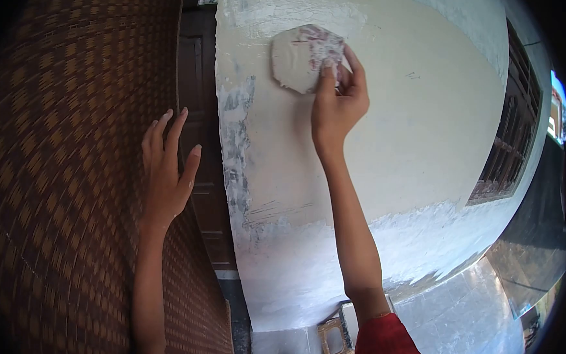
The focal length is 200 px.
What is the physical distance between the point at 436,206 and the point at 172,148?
2.510 ft

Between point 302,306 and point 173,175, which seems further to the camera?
point 302,306

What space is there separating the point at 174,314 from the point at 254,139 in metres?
0.476

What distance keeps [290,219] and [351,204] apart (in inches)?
9.02

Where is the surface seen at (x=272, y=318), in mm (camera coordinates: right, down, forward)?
(-50, 819, 944)

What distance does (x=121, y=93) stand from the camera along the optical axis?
0.186 meters

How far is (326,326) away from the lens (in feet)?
3.501

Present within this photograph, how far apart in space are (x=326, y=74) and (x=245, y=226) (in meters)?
0.378

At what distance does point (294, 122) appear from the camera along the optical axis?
332mm

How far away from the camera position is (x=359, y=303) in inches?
9.88

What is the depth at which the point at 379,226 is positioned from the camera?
53.5 cm

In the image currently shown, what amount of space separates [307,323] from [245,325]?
488 millimetres

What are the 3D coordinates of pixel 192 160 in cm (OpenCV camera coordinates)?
(-12.8, -2.5, 26.3)

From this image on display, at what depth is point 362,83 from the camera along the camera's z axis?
21.5 cm

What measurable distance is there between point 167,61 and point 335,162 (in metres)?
0.398

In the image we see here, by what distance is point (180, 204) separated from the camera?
256 millimetres

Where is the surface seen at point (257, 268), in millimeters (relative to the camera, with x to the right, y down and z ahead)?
(-79, 294, 586)

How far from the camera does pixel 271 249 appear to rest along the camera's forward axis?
53.5cm

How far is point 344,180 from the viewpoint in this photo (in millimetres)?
259

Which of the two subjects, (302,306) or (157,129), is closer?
(157,129)
